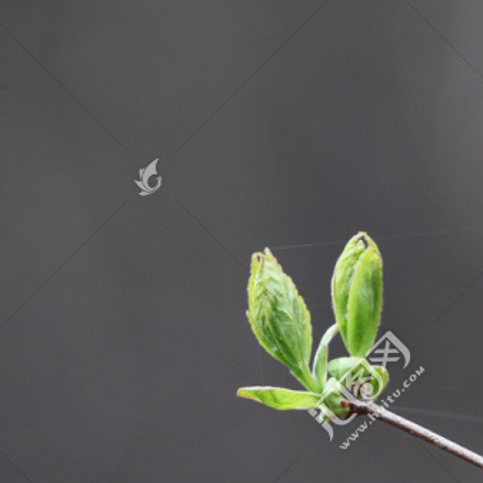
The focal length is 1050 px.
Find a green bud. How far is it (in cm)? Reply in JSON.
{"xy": [280, 316], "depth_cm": 16.5}
